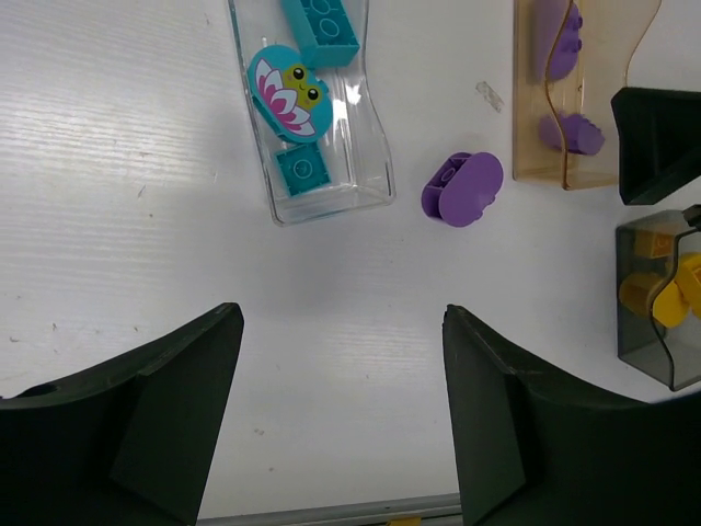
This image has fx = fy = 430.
Working left-to-right across the frame, which of the pale teal oval lego seen at (300, 119) and the dark purple three-stud plastic brick seen at (543, 21) gets handled last, the pale teal oval lego seen at (300, 119) or the dark purple three-stud plastic brick seen at (543, 21)? Answer in JSON. -> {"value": "the dark purple three-stud plastic brick"}
If the image is cropped to the columns between its right edge and the dark purple three-stud plastic brick seen at (543, 21)'s center, is the pale teal oval lego seen at (300, 119)'s center inside the crop? Answer in JSON. -> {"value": "no"}
